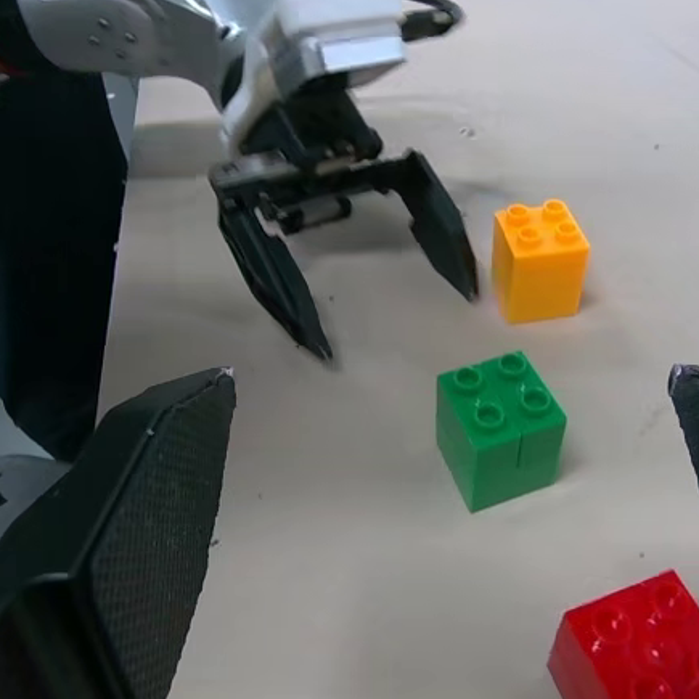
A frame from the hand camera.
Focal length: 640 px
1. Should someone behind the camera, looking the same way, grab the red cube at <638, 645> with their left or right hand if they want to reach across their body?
Left
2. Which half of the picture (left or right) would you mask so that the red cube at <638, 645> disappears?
Right
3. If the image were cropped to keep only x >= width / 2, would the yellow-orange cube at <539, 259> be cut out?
No
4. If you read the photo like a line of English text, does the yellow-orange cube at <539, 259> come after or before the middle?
After
